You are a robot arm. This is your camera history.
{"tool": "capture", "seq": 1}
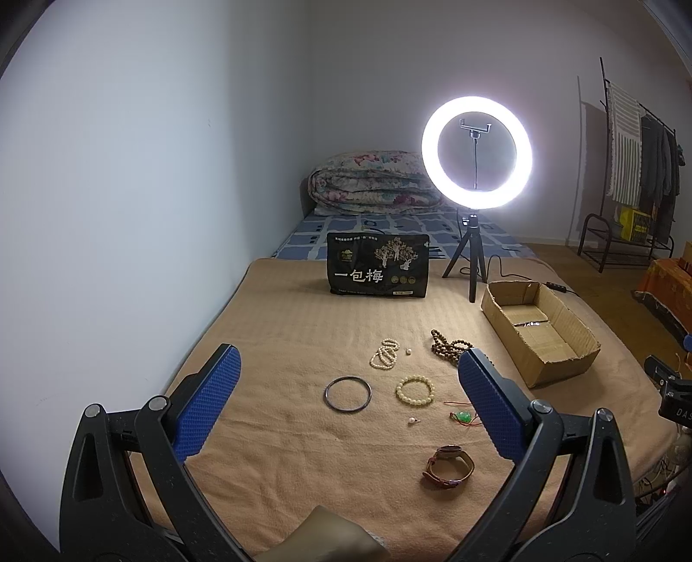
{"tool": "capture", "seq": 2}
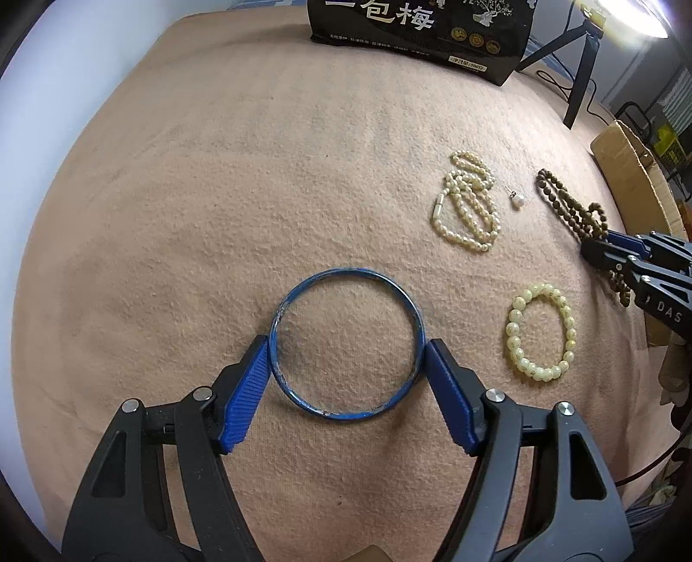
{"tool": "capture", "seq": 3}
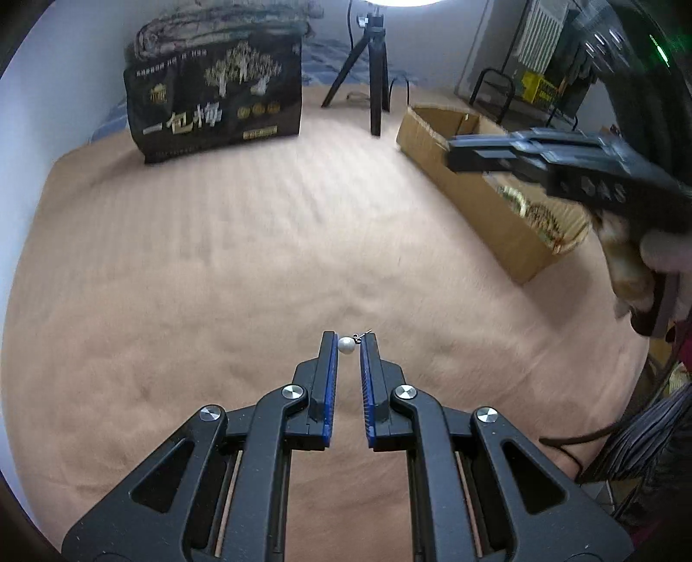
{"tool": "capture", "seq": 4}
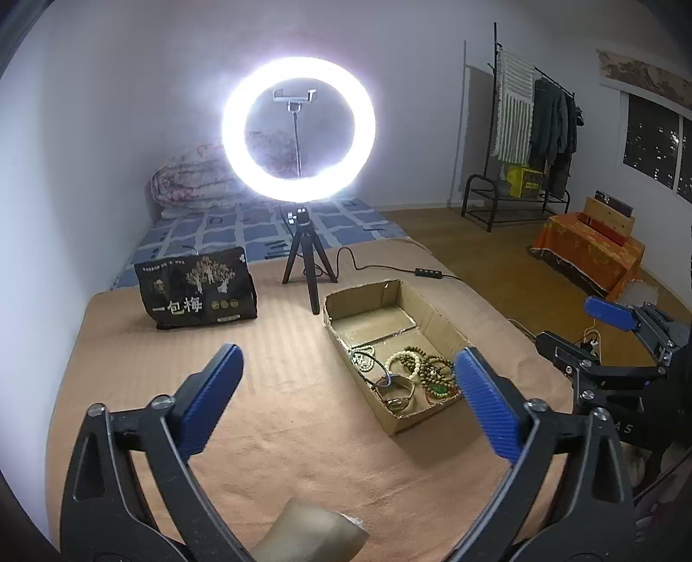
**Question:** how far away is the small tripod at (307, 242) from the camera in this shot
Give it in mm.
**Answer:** 507 mm

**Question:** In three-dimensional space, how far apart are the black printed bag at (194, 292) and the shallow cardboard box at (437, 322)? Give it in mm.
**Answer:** 448 mm

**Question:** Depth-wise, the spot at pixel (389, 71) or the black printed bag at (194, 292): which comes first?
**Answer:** the black printed bag at (194, 292)

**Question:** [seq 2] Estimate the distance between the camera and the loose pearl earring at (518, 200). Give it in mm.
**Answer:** 148 mm

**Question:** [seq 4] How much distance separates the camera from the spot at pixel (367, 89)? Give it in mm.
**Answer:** 1451 mm

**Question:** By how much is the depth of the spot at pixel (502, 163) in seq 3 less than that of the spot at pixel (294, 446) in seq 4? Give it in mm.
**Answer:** 174 mm

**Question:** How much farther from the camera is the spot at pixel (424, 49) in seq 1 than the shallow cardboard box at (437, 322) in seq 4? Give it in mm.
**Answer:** 782 mm

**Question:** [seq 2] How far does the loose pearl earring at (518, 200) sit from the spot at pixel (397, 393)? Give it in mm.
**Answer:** 144 mm

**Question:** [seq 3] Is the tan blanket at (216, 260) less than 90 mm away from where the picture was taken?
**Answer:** no

